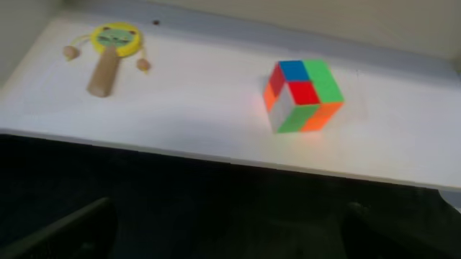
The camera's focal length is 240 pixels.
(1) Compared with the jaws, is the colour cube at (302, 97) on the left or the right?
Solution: right
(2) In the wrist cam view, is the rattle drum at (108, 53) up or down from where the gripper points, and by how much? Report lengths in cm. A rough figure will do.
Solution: 3 up
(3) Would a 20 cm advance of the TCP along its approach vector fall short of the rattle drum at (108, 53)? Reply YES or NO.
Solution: NO
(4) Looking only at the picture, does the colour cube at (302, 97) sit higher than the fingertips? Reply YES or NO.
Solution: YES
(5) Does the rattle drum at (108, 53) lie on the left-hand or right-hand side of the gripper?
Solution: left
